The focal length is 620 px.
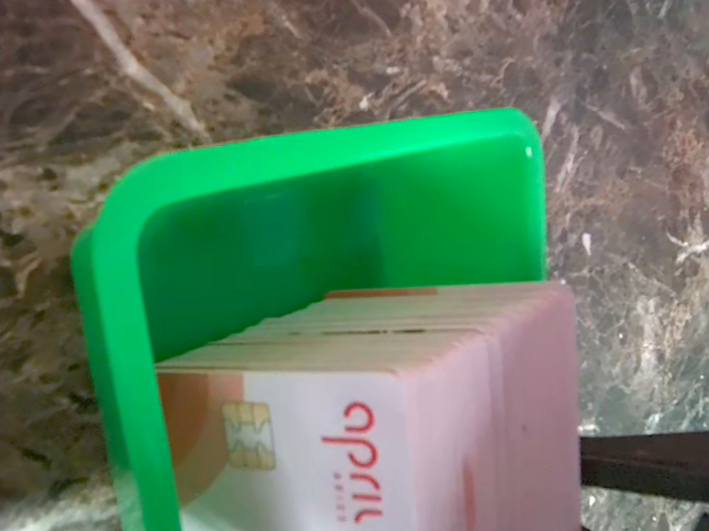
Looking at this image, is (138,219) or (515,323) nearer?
(138,219)

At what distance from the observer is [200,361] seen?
0.108 m

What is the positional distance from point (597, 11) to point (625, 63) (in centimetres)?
2.7

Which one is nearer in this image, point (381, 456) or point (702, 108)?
point (381, 456)

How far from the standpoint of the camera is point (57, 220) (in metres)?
0.103

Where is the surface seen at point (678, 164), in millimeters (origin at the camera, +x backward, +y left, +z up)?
(-284, -139, 41)

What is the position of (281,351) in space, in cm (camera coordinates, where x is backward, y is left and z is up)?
(-10.8, 1.4, -1.4)

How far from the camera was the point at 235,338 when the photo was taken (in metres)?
0.121

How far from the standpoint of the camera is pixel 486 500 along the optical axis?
0.351 feet

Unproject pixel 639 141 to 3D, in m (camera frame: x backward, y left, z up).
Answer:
(-0.256, -0.110, 0.046)

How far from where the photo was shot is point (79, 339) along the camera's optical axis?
0.351 feet

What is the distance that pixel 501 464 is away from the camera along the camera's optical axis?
110 millimetres

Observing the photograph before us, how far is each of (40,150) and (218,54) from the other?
4.0cm

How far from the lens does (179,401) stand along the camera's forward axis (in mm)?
105

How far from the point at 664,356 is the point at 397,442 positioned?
23.6 centimetres

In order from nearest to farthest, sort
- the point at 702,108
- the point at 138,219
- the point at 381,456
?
the point at 138,219 → the point at 381,456 → the point at 702,108

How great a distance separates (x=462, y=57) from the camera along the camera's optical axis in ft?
0.576

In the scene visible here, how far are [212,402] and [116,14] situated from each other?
67mm

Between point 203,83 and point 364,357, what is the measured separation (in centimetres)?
6.1

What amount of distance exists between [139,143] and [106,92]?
10 mm

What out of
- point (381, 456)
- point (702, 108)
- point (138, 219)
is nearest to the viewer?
point (138, 219)

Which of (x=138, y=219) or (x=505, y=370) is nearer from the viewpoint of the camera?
(x=138, y=219)

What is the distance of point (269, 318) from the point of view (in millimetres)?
132
